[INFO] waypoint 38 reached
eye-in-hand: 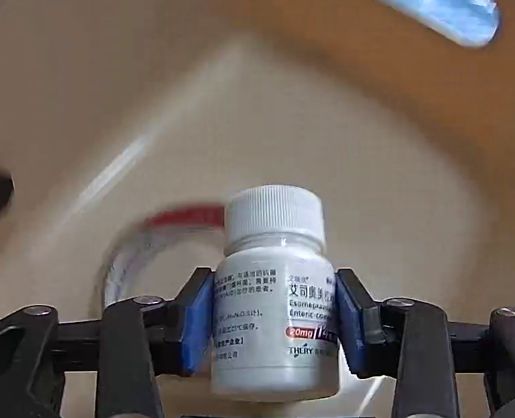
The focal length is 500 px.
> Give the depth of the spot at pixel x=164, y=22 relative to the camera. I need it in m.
0.227 metres.
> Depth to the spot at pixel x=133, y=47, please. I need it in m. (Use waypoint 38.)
0.221 metres.
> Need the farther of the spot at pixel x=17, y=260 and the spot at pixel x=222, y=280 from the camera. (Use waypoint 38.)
The spot at pixel x=17, y=260.
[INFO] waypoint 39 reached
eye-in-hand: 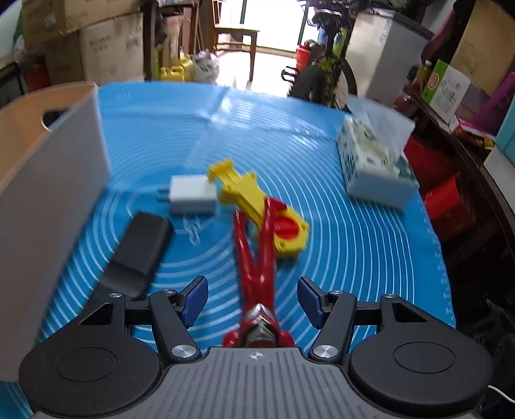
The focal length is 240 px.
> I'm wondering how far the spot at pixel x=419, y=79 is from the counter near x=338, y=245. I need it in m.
1.087 metres.
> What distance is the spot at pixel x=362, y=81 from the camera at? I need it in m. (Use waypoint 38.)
0.286 metres.
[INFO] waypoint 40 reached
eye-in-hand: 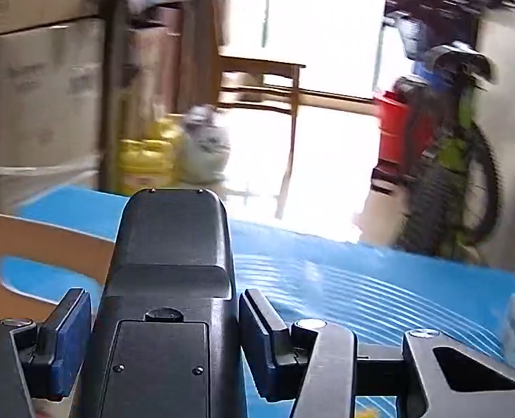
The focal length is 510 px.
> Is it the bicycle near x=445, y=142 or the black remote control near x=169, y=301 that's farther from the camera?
The bicycle.
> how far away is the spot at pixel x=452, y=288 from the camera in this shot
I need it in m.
0.536 metres.
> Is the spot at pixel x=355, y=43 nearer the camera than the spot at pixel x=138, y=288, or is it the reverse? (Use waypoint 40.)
The spot at pixel x=138, y=288.
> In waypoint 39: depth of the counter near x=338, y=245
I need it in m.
0.240 metres.
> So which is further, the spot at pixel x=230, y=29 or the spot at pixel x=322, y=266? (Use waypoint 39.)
The spot at pixel x=230, y=29.
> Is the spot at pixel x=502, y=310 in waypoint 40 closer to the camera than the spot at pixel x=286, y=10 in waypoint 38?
Nope.
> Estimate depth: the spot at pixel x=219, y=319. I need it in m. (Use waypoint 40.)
0.117 metres.
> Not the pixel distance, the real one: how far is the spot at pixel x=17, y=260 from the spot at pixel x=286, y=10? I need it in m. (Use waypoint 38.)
0.202 metres.
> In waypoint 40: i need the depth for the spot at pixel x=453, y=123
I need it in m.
0.962 metres.
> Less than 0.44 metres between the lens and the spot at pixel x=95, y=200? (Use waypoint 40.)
Nope.
